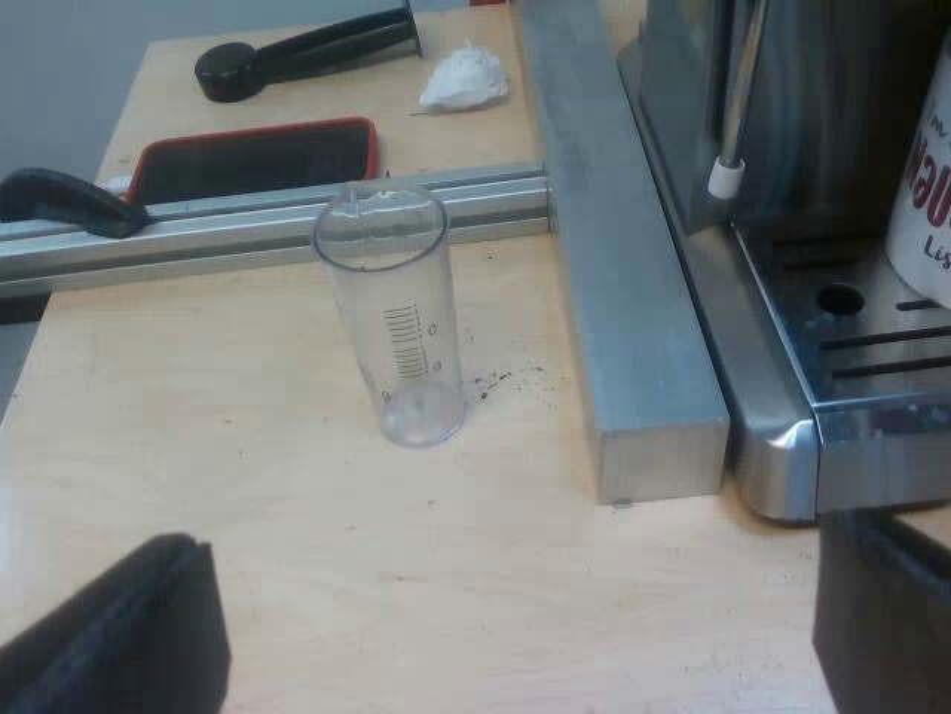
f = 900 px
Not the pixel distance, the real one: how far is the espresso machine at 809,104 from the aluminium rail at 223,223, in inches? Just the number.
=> 11.8
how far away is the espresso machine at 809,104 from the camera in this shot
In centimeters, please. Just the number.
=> 37.1
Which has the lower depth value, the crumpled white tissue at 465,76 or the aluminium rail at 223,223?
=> aluminium rail
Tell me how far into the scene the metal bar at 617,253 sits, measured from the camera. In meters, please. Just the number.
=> 0.411
